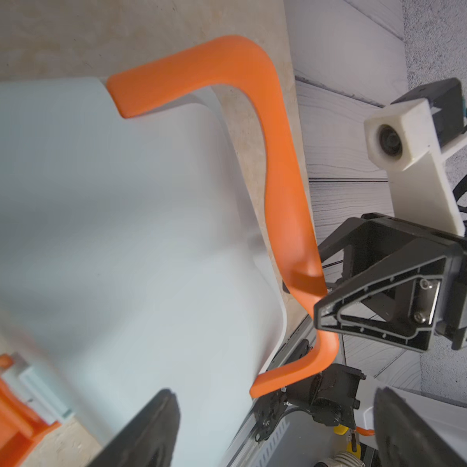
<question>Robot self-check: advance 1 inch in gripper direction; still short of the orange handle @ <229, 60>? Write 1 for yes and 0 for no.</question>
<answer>1</answer>
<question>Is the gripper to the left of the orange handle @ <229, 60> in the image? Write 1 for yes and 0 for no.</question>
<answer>0</answer>
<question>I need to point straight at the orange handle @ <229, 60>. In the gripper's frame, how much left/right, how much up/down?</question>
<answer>left 1.5 cm / up 10.2 cm</answer>
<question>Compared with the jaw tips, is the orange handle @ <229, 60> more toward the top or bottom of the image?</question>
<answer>top</answer>
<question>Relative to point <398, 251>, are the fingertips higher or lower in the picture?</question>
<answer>lower</answer>
